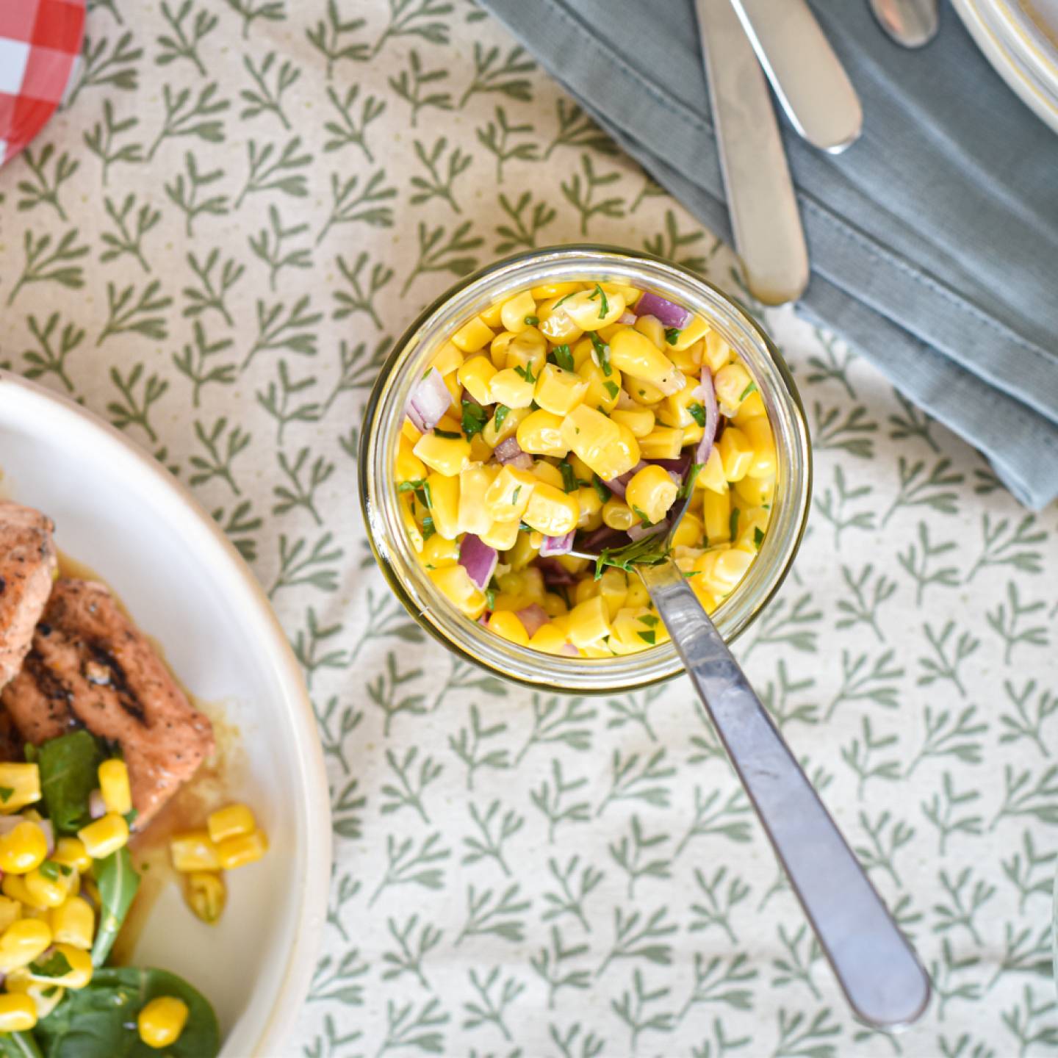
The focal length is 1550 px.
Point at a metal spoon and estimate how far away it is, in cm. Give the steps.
Pixel: (791, 815)
Endpoints: (668, 528), (906, 1023)
Apparent span = sqrt((906 - 668)^2 + (1023 - 528)^2) = 549 px
Real span: about 9.1 cm
Distance from the camera = focal length * real span / apparent span = 1550 * 9.1 / 549 = 25.7 cm
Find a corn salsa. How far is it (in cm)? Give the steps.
Pixel: (582, 464)
Endpoints: (417, 553), (750, 375)
Apparent span = sqrt((750 - 417)^2 + (553 - 375)^2) = 378 px
Real span: about 7.8 cm
Distance from the camera = focal length * real span / apparent span = 1550 * 7.8 / 378 = 32.0 cm
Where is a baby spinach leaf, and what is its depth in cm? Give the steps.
Pixel: (113, 899)
Endpoints: (101, 965), (123, 848)
Apparent span = sqrt((123 - 101)^2 + (965 - 848)^2) = 119 px
Real span: about 2.6 cm
Distance from the camera = focal length * real span / apparent span = 1550 * 2.6 / 119 = 33.9 cm
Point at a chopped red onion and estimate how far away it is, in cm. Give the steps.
Pixel: (709, 416)
Endpoints: (704, 466), (707, 366)
Apparent span = sqrt((707 - 704)^2 + (466 - 366)^2) = 100 px
Real span: about 2.1 cm
Distance from the camera = focal length * real span / apparent span = 1550 * 2.1 / 100 = 32.5 cm
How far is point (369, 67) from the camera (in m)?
0.36
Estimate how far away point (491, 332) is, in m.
0.33
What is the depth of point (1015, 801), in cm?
36.8
